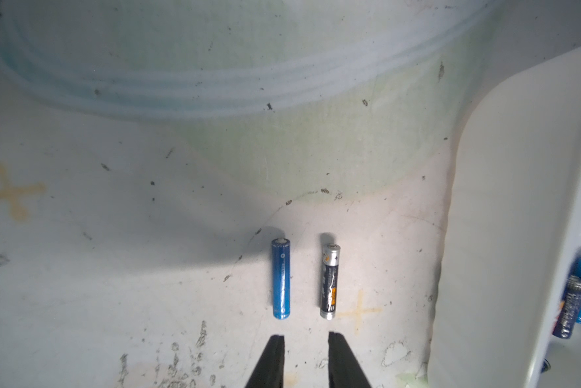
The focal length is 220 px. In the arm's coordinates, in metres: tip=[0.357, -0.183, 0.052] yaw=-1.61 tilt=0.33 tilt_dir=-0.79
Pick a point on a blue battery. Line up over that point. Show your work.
Blue battery: at (281, 279)
Where the gripper would land: (292, 283)
Gap right in the image ≈ -0.008 m
Gap up in the image ≈ 0.008 m
Image right, in the arm's axes = (cos(yaw), sin(yaw)) = (cos(-1.61), sin(-1.61)) = (-0.039, -0.999)
Image up, in the arm's axes = (-sin(yaw), cos(yaw)) = (0.999, -0.039)
Move = gap right × image right + gap up × image up = -0.008 × (-0.039, -0.999) + 0.008 × (0.999, -0.039) = (0.008, 0.008) m
Target = tip + move = (0.357, -0.183) + (0.008, 0.008) = (0.365, -0.175) m
Distance to move = √(0.008² + 0.008²) = 0.011 m
Lined up already (within 0.02 m)? 0.011 < 0.02, so yes
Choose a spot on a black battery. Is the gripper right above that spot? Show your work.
Black battery: at (330, 280)
Where the gripper would land: (292, 283)
Gap right in the image ≈ 0.020 m
Gap up in the image ≈ 0.004 m
Image right, in the arm's axes = (cos(yaw), sin(yaw)) = (cos(-1.61), sin(-1.61)) = (-0.039, -0.999)
Image up, in the arm's axes = (-sin(yaw), cos(yaw)) = (0.999, -0.039)
Move = gap right × image right + gap up × image up = 0.020 × (-0.039, -0.999) + 0.004 × (0.999, -0.039) = (0.003, -0.020) m
Target = tip + move = (0.357, -0.183) + (0.003, -0.020) = (0.360, -0.203) m
Distance to move = √(0.003² + (-0.020)²) = 0.02022 m
Lined up (within 0.02 m)? 0.02022 ≥ 0.02, so no
